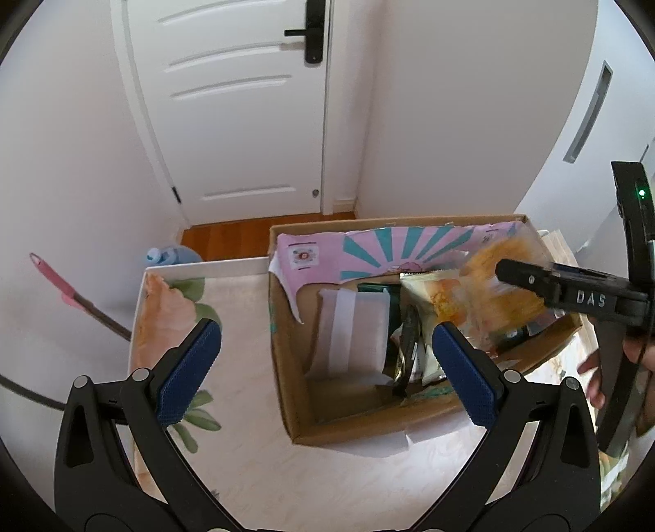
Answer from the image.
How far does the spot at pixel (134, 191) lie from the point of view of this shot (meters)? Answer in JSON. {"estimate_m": 0.783}
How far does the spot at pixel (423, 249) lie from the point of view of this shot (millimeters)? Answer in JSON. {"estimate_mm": 262}
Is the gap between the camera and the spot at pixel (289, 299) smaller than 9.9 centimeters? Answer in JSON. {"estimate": false}
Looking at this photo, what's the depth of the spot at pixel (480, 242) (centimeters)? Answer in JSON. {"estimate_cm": 26.6}
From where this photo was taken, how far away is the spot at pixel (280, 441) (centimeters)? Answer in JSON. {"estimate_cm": 19.0}
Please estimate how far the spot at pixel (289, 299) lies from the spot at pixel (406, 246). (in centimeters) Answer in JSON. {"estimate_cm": 13.1}
